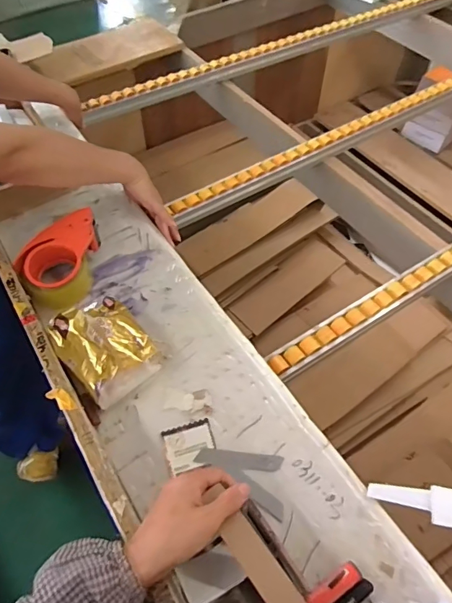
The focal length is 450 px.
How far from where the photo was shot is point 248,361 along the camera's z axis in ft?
2.062

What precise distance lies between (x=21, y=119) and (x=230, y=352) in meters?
0.649

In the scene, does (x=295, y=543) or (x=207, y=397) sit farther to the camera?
(x=207, y=397)

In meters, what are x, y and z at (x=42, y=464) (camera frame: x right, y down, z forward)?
(-0.505, 0.445, 1.244)

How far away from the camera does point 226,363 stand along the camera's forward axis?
0.634 m

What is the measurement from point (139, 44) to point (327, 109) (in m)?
1.062

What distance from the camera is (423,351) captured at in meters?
1.277

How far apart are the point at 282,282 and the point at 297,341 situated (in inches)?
29.89

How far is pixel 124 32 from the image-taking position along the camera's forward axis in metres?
1.232

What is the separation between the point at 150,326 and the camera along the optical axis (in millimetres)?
672

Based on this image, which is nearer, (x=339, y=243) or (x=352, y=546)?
(x=352, y=546)

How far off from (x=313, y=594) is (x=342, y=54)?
1899mm

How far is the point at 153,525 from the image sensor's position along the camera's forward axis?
1.372 ft

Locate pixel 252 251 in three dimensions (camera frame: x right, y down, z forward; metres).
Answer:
(0.084, -0.161, 1.429)

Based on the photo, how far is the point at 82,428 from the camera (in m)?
0.513

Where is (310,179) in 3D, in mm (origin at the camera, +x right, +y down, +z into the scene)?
(194, -283, 1038)

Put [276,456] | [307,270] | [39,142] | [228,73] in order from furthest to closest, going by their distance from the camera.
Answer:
[307,270] → [228,73] → [39,142] → [276,456]

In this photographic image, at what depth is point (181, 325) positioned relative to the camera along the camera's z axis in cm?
66.9

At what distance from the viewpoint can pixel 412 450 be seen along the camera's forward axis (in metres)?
1.126

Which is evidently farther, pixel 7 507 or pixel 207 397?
pixel 7 507

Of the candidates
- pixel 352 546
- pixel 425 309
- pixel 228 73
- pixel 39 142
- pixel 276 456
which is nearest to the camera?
pixel 352 546

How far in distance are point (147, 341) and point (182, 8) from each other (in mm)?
1560

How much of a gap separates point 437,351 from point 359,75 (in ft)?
4.265
